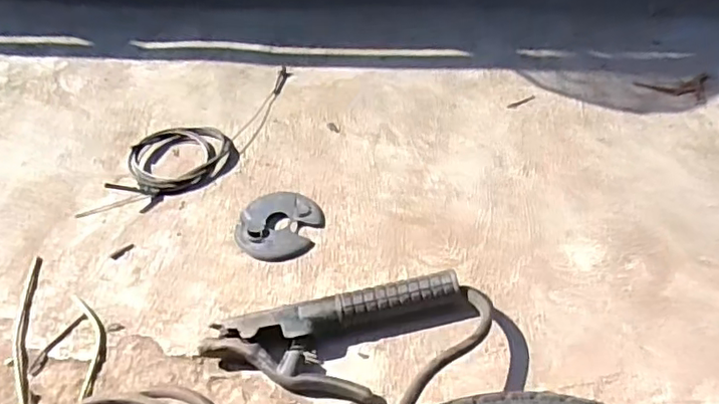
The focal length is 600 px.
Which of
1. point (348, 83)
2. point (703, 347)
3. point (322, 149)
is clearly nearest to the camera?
point (703, 347)

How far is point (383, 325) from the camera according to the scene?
0.637 m

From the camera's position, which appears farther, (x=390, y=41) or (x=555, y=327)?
(x=390, y=41)

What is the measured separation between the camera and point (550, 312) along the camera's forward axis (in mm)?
648

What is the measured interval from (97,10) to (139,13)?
9.9 centimetres

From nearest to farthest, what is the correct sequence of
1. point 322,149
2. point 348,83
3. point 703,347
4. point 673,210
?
1. point 703,347
2. point 673,210
3. point 322,149
4. point 348,83

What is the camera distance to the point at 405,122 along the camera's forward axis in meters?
0.899

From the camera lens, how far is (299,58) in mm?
1047

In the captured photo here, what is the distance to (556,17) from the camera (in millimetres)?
1080

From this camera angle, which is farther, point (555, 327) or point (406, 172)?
point (406, 172)

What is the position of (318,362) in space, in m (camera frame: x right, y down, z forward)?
(-0.043, 0.168, 0.625)

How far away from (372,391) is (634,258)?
0.345 meters

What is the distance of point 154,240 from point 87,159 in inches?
8.20

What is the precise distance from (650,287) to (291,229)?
423 mm

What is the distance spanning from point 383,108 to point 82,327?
1.693 feet

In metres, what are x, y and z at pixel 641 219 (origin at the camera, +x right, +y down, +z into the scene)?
(0.345, 0.022, 0.729)

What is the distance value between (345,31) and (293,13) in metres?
0.122

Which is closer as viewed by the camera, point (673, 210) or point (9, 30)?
point (673, 210)

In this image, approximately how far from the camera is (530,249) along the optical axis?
0.708 meters

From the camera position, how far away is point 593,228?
0.728 metres

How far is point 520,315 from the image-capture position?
648 millimetres

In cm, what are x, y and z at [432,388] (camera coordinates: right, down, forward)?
(7.5, 19.1, 61.0)

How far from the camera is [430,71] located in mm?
979
